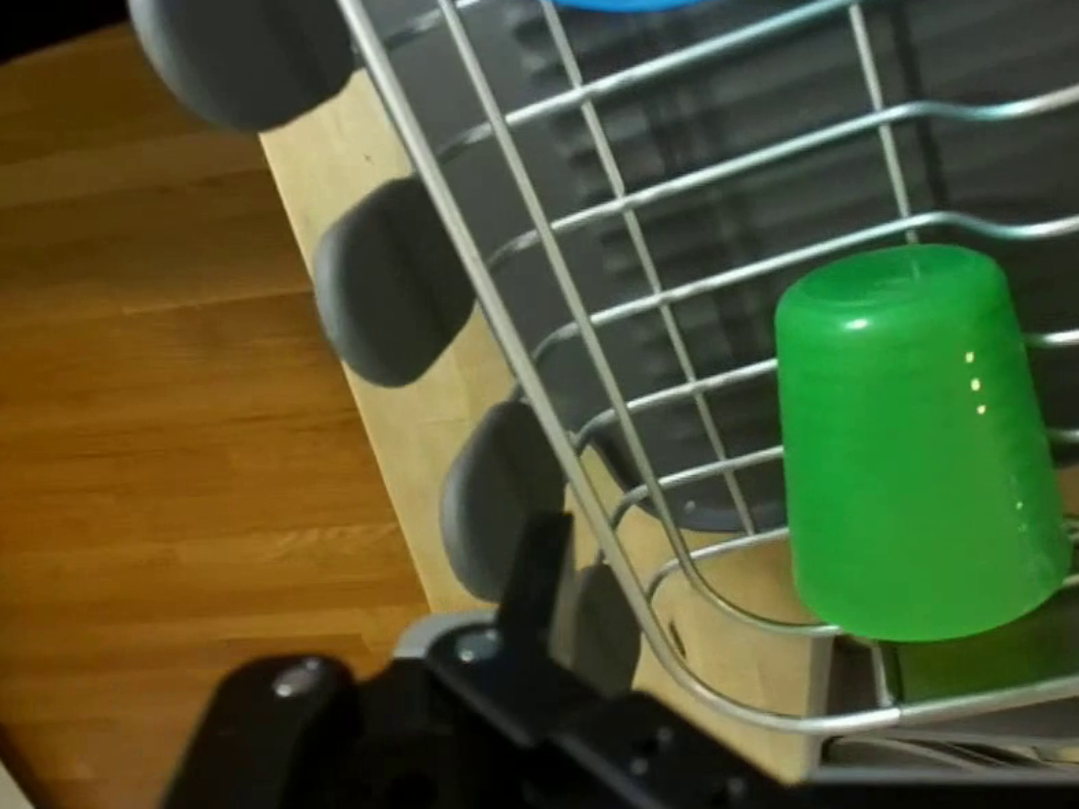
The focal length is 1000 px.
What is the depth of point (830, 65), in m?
0.277
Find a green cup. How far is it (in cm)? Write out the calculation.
Location: (920, 455)
Opposite edges: (868, 252), (948, 639)
Size in the image = √((948 − 868)² + (639 − 252)²) = 395 px
Real size ≈ 10.2 cm
Depth = focal length × real size ÷ size in the image = 1000 × 10.2 ÷ 395 = 25.8 cm
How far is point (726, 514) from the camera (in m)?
0.345
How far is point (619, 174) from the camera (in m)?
0.291
